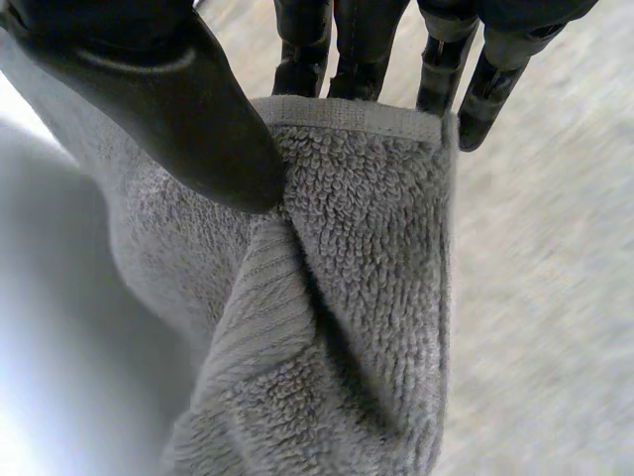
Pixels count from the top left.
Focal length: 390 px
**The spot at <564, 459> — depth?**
49.2 cm

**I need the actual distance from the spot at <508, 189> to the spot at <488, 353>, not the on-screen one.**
23.9 cm

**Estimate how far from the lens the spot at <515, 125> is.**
58.4 cm

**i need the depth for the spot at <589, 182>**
53.1 cm

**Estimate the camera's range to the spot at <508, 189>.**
57.3 cm

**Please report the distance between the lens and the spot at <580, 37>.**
56.5 cm

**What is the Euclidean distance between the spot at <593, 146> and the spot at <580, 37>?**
16.9 cm

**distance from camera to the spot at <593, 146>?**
53.6 cm

